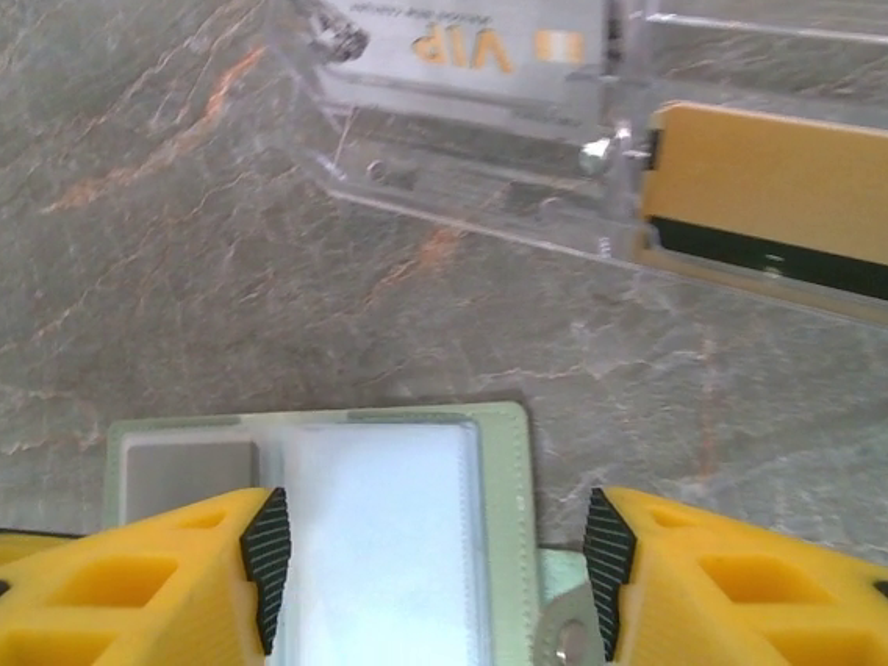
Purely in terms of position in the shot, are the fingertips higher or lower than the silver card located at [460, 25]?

lower

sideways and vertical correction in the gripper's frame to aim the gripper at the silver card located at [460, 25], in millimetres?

right: 6; up: 64

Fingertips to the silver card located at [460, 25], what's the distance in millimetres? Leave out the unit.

115

